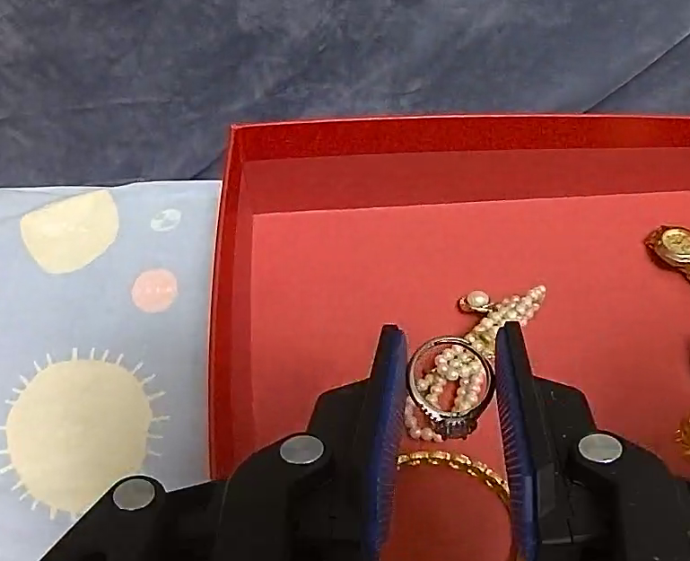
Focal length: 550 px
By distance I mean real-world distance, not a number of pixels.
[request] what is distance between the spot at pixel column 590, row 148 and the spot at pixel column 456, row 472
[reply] Around 14.0 cm, point to point.
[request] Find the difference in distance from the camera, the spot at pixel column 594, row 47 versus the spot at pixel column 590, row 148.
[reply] The gap is 33.7 cm.
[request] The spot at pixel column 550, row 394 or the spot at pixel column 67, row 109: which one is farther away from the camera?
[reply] The farther one is the spot at pixel column 67, row 109.
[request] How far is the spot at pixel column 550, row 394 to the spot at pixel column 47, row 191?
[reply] I get 24.1 cm.
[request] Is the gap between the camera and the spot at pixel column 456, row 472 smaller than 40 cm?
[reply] yes
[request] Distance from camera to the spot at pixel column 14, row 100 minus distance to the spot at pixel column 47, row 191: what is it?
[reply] Roughly 40.9 cm.
